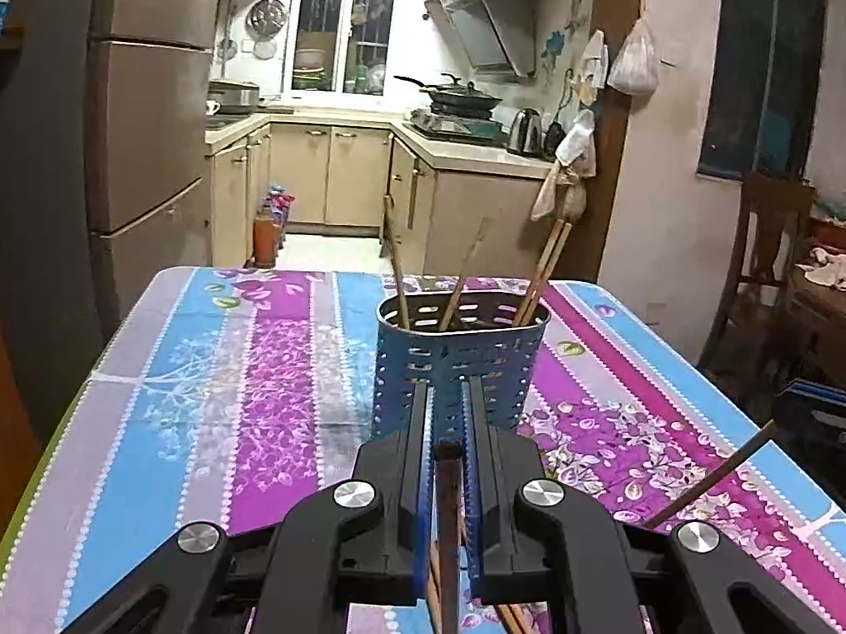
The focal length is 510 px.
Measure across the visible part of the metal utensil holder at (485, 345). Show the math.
Real size ≈ 13.8 cm
Edges: (375, 362), (533, 369)
Apparent size = √((533 − 375)² + (369 − 362)²) = 158 px
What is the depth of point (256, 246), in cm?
271.0
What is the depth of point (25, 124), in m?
0.68
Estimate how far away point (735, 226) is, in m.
1.90
